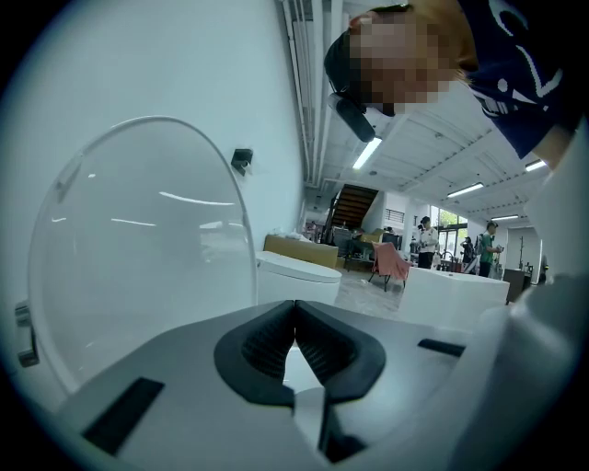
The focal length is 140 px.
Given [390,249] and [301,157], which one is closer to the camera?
[390,249]

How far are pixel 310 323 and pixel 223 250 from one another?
0.237 meters

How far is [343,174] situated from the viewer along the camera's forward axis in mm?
3985

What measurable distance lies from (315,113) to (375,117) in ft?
3.727

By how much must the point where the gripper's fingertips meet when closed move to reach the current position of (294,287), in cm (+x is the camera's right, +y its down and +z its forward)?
(-0.5, 30.8, 79.0)

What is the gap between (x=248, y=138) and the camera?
2.764 ft

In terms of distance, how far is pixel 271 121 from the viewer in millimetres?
1094

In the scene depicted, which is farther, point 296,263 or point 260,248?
point 260,248

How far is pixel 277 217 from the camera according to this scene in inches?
77.93

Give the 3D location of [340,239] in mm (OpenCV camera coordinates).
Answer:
(1457, 179, 4225)

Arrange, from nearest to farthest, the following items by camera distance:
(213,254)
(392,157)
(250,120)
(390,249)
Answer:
1. (213,254)
2. (250,120)
3. (390,249)
4. (392,157)

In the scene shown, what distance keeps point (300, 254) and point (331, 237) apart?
10.130ft

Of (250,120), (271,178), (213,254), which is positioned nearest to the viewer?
(213,254)

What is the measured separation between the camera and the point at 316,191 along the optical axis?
454.1cm

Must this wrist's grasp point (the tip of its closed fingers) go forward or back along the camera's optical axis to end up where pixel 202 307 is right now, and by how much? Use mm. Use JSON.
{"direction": "forward", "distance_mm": 75}

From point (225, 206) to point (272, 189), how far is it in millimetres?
1377

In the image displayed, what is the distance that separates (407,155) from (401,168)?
0.595 metres

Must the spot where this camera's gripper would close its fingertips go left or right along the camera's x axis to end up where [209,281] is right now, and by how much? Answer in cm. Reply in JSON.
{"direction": "left", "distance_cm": 15.6}

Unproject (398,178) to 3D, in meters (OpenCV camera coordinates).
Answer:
(3.138, -1.685, 3.435)

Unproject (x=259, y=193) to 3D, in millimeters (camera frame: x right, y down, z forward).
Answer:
(-314, -368, 1219)

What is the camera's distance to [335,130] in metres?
2.413

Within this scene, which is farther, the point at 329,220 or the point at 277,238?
the point at 329,220

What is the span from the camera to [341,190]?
14.391ft

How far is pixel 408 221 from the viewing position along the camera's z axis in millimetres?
3898

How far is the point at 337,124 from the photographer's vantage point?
2248mm

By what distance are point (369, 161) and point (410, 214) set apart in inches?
99.16

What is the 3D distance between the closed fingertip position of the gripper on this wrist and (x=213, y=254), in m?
0.204
